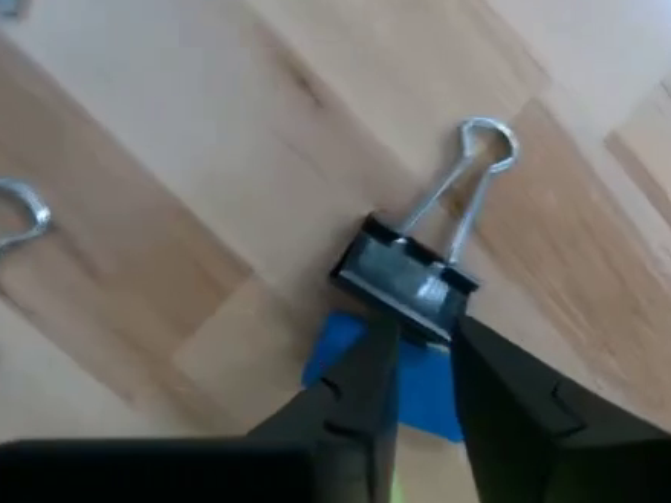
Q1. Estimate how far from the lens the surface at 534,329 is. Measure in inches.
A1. 5.0 inches

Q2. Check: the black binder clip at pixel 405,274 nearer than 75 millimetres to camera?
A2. no

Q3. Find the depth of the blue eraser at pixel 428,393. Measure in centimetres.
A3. 12.0 centimetres

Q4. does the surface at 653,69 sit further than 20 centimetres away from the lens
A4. no

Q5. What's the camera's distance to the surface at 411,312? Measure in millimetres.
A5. 119 millimetres

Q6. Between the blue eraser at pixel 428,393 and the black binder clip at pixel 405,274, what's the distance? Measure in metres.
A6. 0.030 metres

